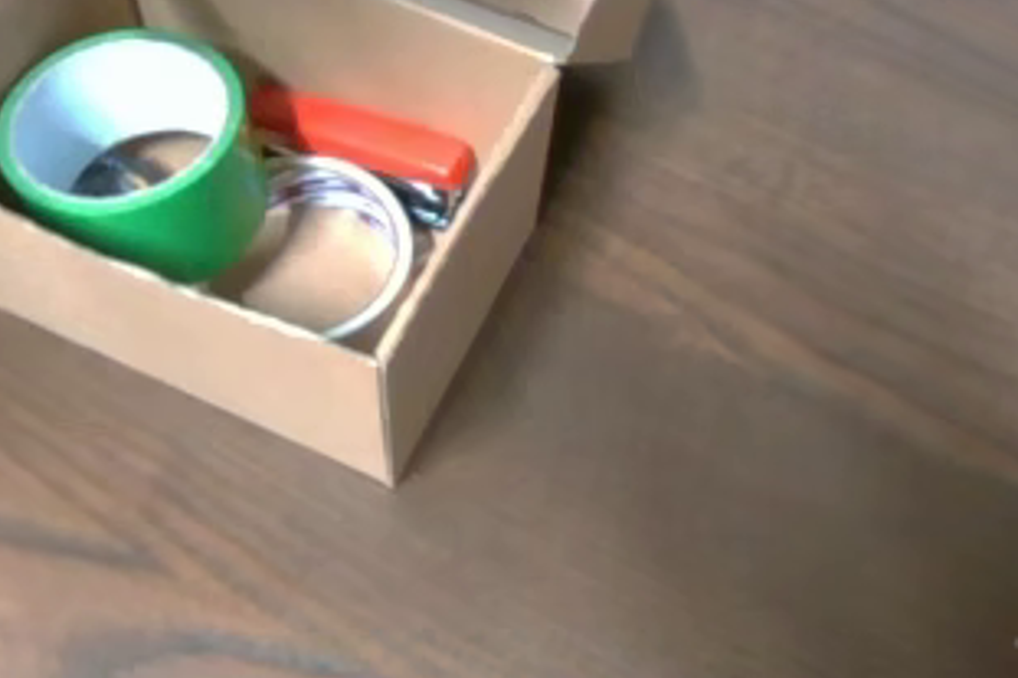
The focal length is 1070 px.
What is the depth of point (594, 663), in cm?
37.4
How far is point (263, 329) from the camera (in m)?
0.321
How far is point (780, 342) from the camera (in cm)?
44.0
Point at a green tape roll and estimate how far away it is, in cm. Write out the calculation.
Pixel: (139, 83)
Edge pixels: (10, 94), (267, 190)
Span in the image = √((267 - 10)² + (190 - 94)²) = 274 px
Real span ≈ 9.5 cm
Distance from the camera = focal length × real span / span in the image = 1070 × 9.5 / 274 = 37.1 cm
